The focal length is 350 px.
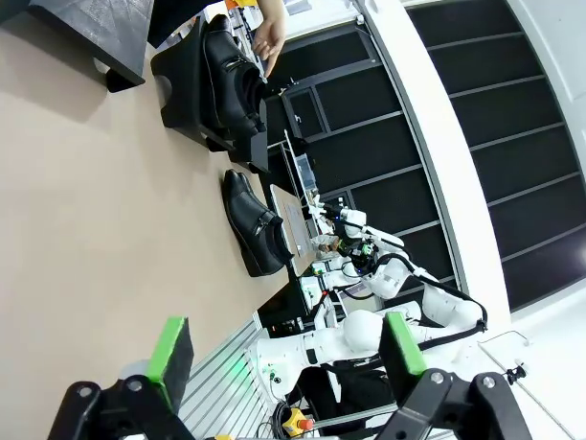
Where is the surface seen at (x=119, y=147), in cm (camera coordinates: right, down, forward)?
(-23.8, -10.1, 42.9)

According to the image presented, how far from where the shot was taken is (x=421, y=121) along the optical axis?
4364 millimetres

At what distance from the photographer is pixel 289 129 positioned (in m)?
4.950

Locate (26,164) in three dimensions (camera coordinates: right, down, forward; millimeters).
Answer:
(-248, -53, 253)

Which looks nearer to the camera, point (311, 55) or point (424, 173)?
point (424, 173)

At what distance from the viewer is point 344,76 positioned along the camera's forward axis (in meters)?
4.903

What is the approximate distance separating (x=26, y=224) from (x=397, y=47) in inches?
209.51

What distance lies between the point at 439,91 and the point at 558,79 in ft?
6.859

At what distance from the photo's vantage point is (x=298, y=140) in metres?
4.778

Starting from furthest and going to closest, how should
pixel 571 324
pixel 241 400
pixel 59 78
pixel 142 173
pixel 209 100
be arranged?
pixel 571 324
pixel 241 400
pixel 209 100
pixel 142 173
pixel 59 78

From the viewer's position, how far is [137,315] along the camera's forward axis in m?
0.367

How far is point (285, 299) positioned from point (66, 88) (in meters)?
1.867

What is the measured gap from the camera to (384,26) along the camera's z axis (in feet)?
15.210

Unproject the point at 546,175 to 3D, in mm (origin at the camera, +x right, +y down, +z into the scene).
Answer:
(3635, -646, 4029)

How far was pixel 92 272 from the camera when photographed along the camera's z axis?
31.5 centimetres

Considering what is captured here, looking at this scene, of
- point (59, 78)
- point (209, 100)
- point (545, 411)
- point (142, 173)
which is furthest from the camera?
point (545, 411)

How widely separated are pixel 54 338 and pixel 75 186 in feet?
0.543

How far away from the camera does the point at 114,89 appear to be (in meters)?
0.424

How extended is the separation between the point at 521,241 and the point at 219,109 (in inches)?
186.12

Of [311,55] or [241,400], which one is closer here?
[241,400]

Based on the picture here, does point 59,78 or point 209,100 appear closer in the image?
point 59,78

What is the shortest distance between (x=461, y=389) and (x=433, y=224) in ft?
15.527

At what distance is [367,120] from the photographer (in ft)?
15.611
